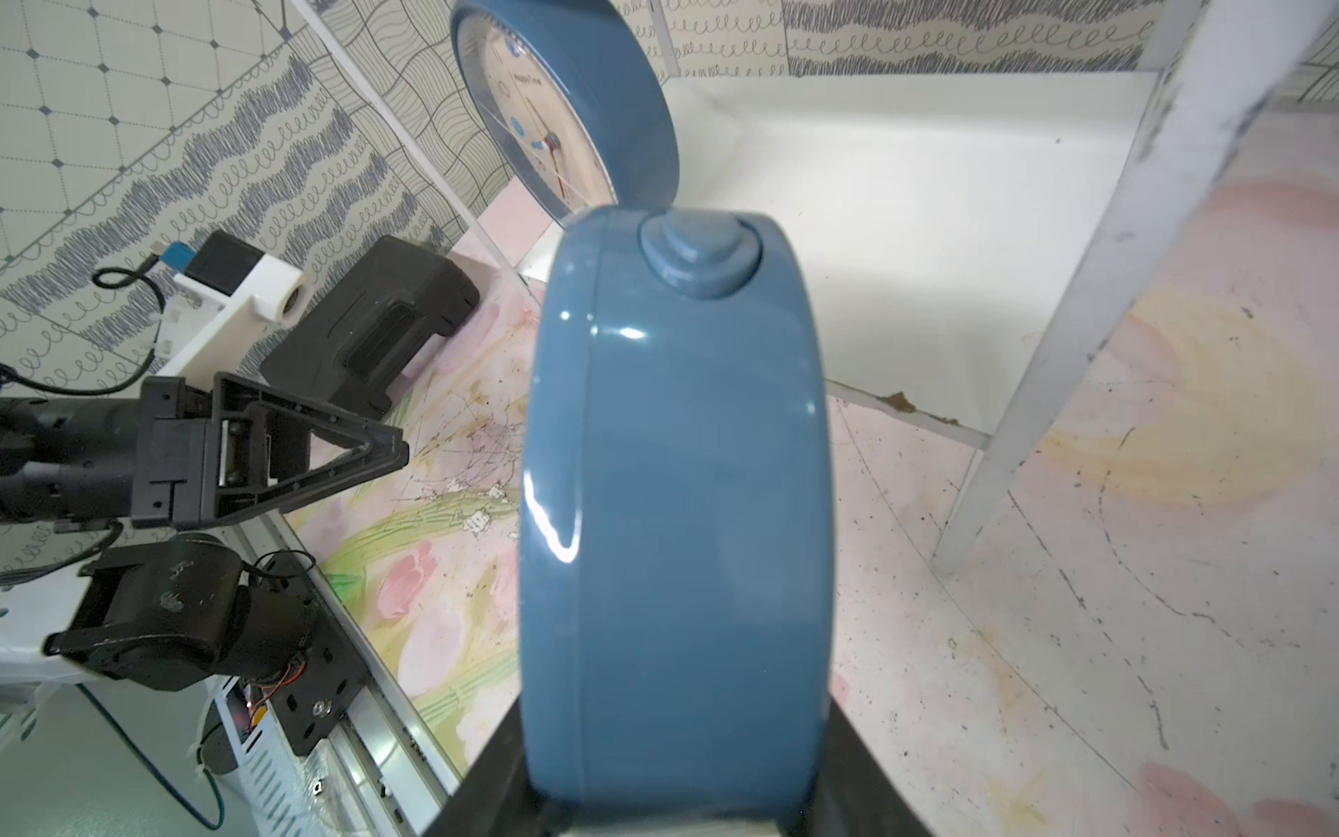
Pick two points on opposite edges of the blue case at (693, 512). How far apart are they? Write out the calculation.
True span ≈ 3.8 cm
Endpoints: (523, 504), (833, 519)
Span in the image = √((833 − 523)² + (519 − 504)²) = 310 px
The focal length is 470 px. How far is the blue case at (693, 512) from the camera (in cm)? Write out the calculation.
Depth = focal length × true span ÷ span in the image = 470 × 3.8 ÷ 310 = 5.8 cm
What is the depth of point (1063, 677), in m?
0.250
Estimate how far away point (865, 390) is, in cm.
18.8
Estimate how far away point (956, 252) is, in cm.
20.4
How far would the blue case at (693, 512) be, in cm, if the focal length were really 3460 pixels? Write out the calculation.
Depth = focal length × true span ÷ span in the image = 3460 × 3.8 ÷ 310 = 42.4 cm
